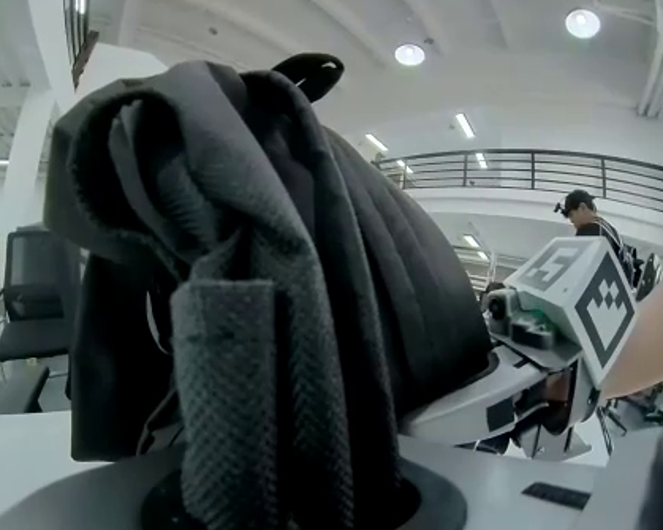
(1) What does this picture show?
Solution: A black fabric bag with textured straps fills much of the view in a bright indoor space, with a device carrying black-and-white markers and a person in the background on the right.
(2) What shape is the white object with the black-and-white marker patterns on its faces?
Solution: Roughly a cube
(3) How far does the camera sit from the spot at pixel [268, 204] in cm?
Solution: 7.2 centimeters.
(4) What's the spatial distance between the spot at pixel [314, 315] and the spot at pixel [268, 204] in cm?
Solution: 3.7 centimeters.
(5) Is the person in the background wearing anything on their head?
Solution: Yes, they are wearing a dark cap.
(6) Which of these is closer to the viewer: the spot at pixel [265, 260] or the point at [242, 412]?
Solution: The point at [242, 412].
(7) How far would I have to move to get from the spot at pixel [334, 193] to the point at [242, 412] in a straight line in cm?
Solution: 9.3 centimeters.
